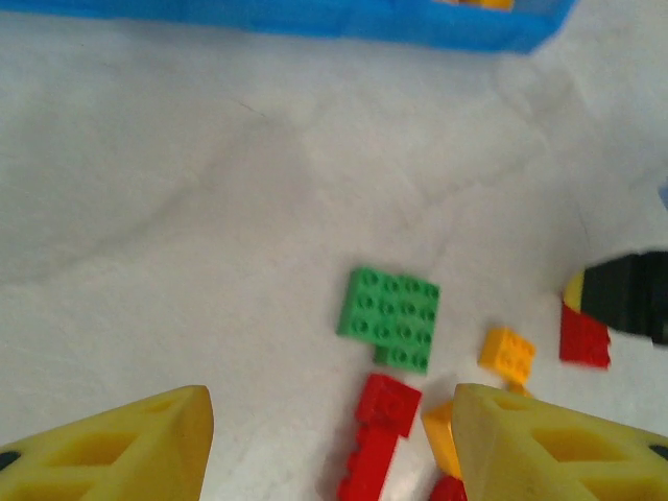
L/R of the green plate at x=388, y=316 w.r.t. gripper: right
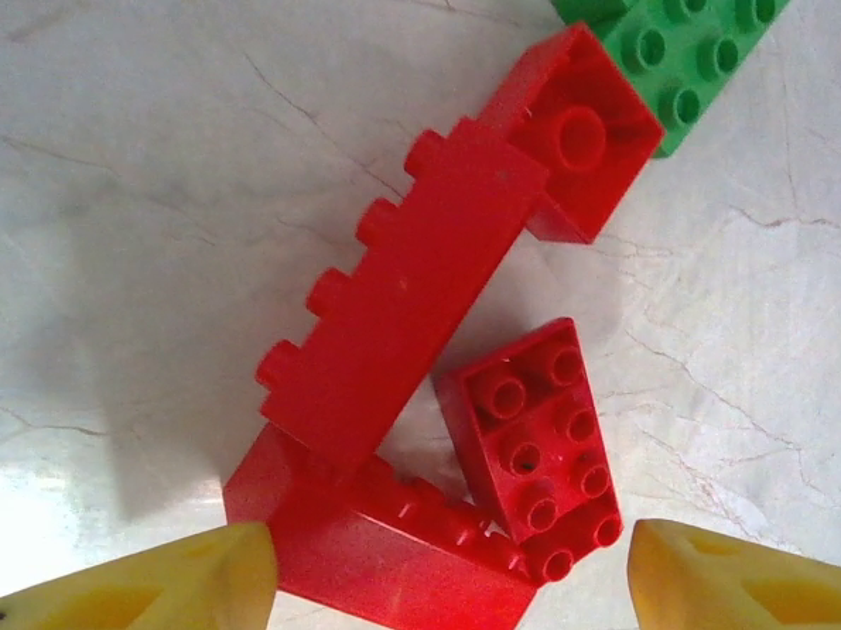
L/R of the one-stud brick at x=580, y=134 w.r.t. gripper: right
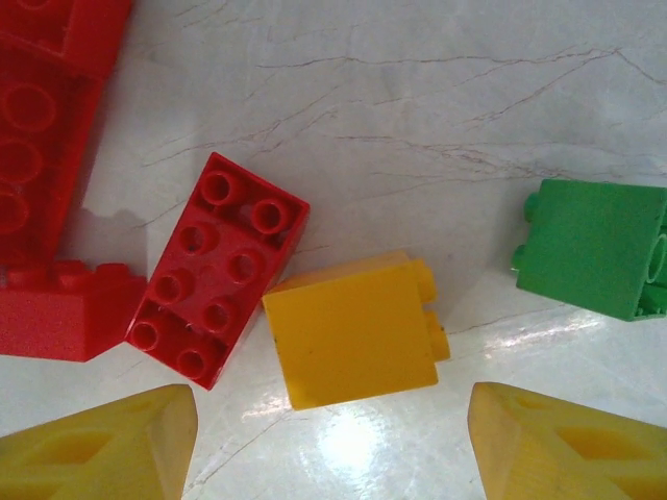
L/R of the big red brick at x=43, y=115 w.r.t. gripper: left
